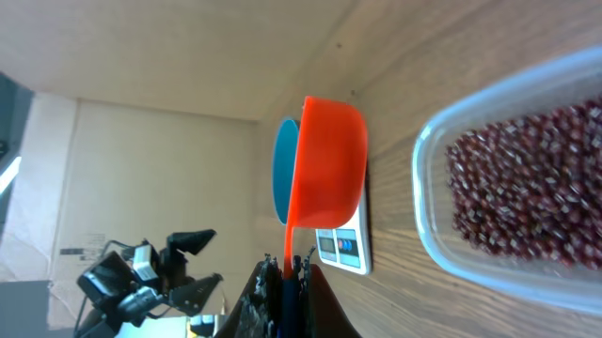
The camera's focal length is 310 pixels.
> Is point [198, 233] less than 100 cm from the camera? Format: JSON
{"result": true}
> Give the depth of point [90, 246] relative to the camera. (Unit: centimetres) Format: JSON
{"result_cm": 100.0}
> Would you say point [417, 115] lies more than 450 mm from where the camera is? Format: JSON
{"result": false}
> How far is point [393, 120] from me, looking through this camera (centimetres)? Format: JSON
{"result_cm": 38.8}
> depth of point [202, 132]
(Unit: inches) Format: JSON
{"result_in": 45.1}
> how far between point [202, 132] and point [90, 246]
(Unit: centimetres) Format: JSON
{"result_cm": 53.1}
